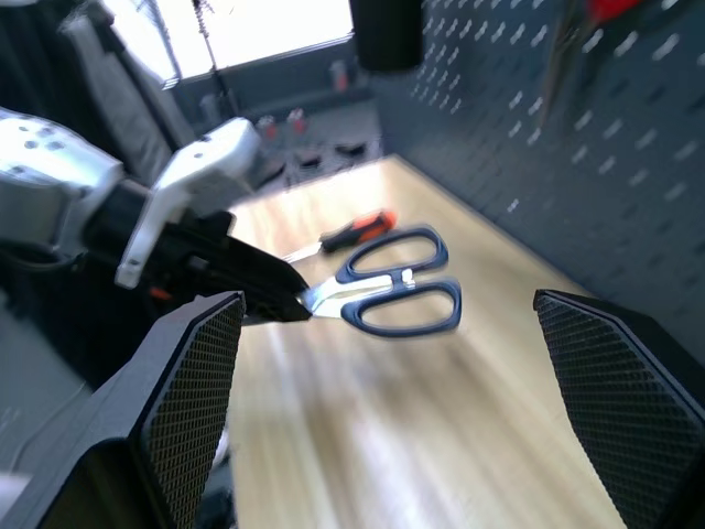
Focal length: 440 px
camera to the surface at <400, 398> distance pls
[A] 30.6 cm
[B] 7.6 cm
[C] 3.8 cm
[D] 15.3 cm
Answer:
A
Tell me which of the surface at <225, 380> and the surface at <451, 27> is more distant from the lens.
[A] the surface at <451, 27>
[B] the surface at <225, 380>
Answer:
A
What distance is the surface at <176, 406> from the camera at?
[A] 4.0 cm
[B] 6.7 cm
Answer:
B
